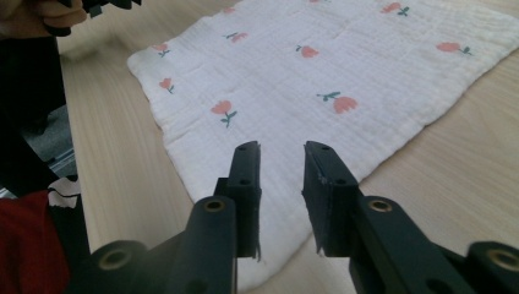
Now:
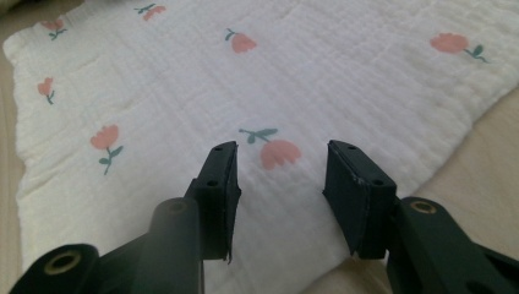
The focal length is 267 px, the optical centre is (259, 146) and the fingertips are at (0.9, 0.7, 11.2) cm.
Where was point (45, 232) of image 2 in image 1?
[191, 160]
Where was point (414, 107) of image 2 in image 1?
[430, 79]
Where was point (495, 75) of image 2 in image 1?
[479, 61]
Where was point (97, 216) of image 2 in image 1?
[225, 151]
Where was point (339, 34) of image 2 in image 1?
[375, 45]
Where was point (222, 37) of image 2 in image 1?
[293, 49]
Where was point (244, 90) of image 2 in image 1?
[314, 76]
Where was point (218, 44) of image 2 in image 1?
[291, 53]
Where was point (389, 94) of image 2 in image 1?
[413, 75]
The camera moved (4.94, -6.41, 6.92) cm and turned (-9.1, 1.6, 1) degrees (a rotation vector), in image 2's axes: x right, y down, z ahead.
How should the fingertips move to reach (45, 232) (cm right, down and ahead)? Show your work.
In image 1: (191, 160)
Lens distortion: small
With the camera's turn undone = (191, 160) rotated by (9.1, -1.6, -1) degrees = (183, 119)
Disparity in x = 183 - 45 = 138 px
Pixels from centre = 183 - 259 = -76 px
Depth = (focal length · move right - pixels from centre · move ahead) / disparity = (267 · 4.94 - (-76) · 6.92) / 138 = (1318.98 - (-525.92)) / 138 = 1844.9 / 138 = 13.4 cm
Right of the camera = (x - centre x) · depth / focal length = (45 - 259) · 13.4 / 267 = -10.7 cm
Down from the camera = (y - centre y) · depth / focal length = (232 - 146) · 13.4 / 267 = 4.3 cm
Offset = (right, down, depth) - fingertips = (-10.7, 4.3, 13.4) - (0.9, 0.7, 11.2) = (-11.6, 3.6, 2.2) cm
Would closing now pinch that exact spot? no
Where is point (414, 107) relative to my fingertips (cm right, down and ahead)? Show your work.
In image 1: (430, 79)
Lens distortion: small
With the camera's turn undone = (430, 79) rotated by (9.1, -1.6, -1) degrees = (427, 30)
Disparity in y = 30 - 107 = -77 px
Pixels from centre = 30 - 146 = -116 px
Depth = (focal length · move down - pixels from centre · move ahead) / disparity = (267 · (-6.41) - (-116) · 6.92) / (-77) = (-1711.47 - (-802.72)) / (-77) = -908.75 / (-77) = 11.8 cm
Right of the camera = (x - centre x) · depth / focal length = (414 - 259) · 11.8 / 267 = 6.9 cm
Down from the camera = (y - centre y) · depth / focal length = (107 - 146) · 11.8 / 267 = -1.7 cm
Offset = (right, down, depth) - fingertips = (6.9, -1.7, 11.8) - (0.9, 0.7, 11.2) = (6.0, -2.4, 0.6) cm
Would closing now pinch that exact spot? no
